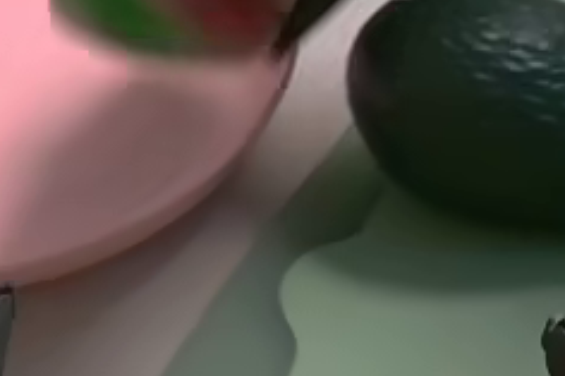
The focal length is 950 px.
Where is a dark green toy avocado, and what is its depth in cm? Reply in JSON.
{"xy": [503, 101], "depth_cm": 20.7}
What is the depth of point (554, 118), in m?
0.206
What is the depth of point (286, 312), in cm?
23.7
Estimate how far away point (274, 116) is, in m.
0.282
